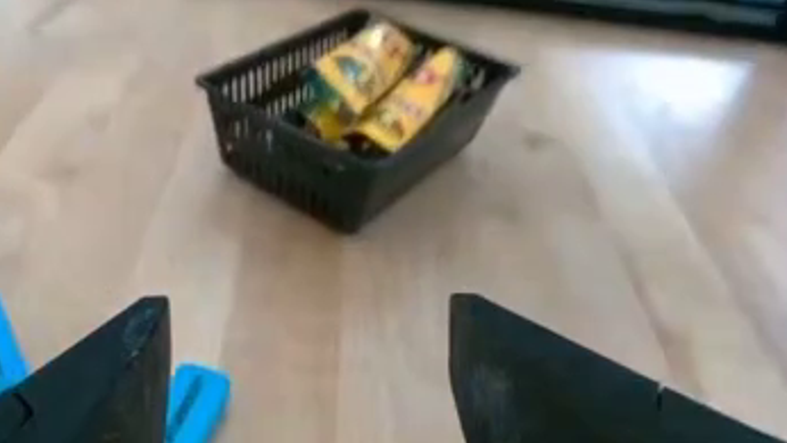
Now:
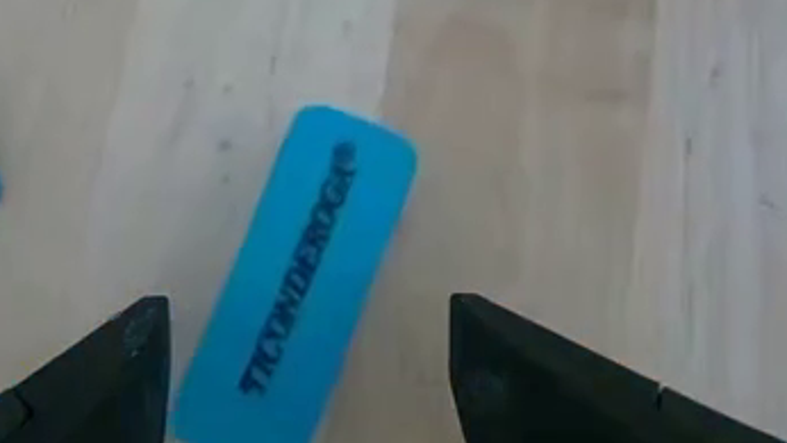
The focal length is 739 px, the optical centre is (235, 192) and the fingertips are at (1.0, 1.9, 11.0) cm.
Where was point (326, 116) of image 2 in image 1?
[189, 361]
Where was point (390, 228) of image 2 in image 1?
[219, 408]
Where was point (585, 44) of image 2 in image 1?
[307, 352]
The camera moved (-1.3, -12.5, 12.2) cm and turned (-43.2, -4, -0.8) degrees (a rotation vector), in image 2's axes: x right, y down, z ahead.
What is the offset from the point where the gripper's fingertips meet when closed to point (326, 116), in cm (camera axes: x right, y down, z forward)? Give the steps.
Same point in image 1: (189, 361)
Lens distortion: small
Without the rotation = (189, 361) rotated by (43.2, 4, 0.8) degrees = (243, -241)
Parallax in y = -241 - 116 = -357 px
Pixels from centre = -241 - 192 = -433 px
Depth = (focal length × move down - pixels from centre × move ahead) / parallax = (739 × (-12.5) - (-433) × 12.2) / (-357) = (-9237.5 - (-5282.6)) / (-357) = -3954.9 / (-357) = 11.1 cm
Right of the camera = (x - centre x) × depth / focal length = (326 - 235) × 11.1 / 739 = 1.4 cm
Down from the camera = (y - centre y) × depth / focal length = (116 - 192) × 11.1 / 739 = -1.1 cm
Offset = (right, down, depth) - fingertips = (1.4, -1.1, 11.1) - (1.0, 1.9, 11.0) = (0.4, -3.0, 0.1) cm
Would the fingertips close on that exact spot? no
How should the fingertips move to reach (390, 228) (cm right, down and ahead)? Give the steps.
Same point in image 1: (219, 408)
Lens distortion: small
Without the rotation = (219, 408) rotated by (43.2, 4, 0.8) degrees = (275, -183)
Parallax in y = -183 - 228 = -411 px
Pixels from centre = -183 - 192 = -375 px
Depth = (focal length × move down - pixels from centre × move ahead) / parallax = (739 × (-12.5) - (-375) × 12.2) / (-411) = (-9237.5 - (-4575)) / (-411) = -4662.5 / (-411) = 11.3 cm
Right of the camera = (x - centre x) × depth / focal length = (390 - 235) × 11.3 / 739 = 2.4 cm
Down from the camera = (y - centre y) × depth / focal length = (228 - 192) × 11.3 / 739 = 0.6 cm
Offset = (right, down, depth) - fingertips = (2.4, 0.6, 11.3) - (1.0, 1.9, 11.0) = (1.4, -1.3, 0.3) cm
Would the fingertips close on that exact spot? maybe
